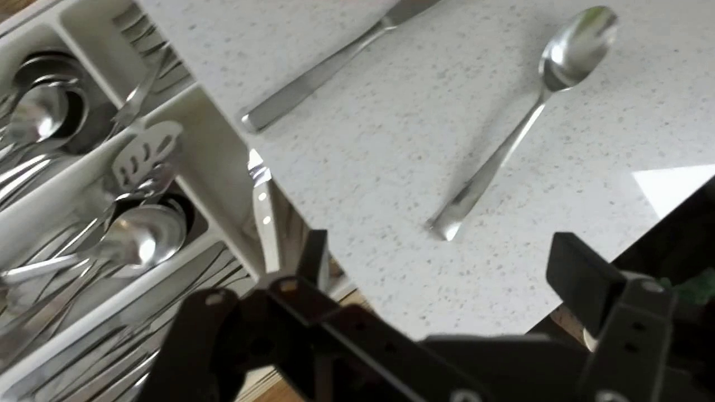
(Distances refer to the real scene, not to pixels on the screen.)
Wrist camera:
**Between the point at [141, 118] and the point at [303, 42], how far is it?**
191 millimeters

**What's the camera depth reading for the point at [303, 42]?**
280 millimeters

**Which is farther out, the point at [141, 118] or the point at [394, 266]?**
The point at [141, 118]

